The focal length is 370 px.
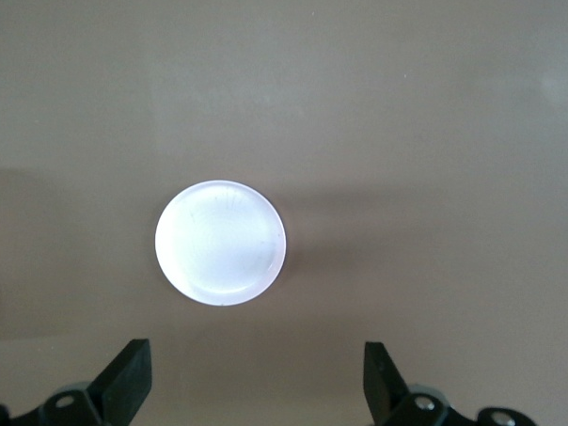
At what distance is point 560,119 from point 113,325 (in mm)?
732

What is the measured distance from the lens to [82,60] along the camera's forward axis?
48.1 centimetres

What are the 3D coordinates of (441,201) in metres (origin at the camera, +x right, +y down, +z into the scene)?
(0.233, -0.017, 0.537)

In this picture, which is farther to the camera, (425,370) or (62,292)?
(425,370)

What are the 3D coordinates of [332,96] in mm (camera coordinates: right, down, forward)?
(67, -161, 503)

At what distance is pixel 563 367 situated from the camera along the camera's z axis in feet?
1.966

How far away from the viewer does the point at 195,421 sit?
593 millimetres

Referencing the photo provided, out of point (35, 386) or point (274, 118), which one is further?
point (35, 386)

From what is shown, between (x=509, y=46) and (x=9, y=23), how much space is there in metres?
0.663

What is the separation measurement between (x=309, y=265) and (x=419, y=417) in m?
0.451

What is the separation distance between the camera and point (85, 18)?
0.472 meters

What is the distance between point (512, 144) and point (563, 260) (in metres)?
0.208

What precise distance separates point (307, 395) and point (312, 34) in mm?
549

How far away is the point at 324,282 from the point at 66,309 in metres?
0.395

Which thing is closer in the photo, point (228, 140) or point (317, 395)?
point (228, 140)

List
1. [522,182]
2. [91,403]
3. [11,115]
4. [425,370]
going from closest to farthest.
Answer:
[91,403]
[11,115]
[522,182]
[425,370]

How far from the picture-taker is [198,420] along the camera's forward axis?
59.3 cm

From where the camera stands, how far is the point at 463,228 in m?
0.546

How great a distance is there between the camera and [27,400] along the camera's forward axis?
1.884ft

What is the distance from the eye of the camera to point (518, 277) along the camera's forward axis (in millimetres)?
565

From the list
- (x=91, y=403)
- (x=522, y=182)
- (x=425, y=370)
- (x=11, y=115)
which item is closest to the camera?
(x=91, y=403)

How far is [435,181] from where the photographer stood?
1.742ft

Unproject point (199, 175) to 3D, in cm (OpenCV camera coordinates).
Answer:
(-11.9, -5.3, 51.6)
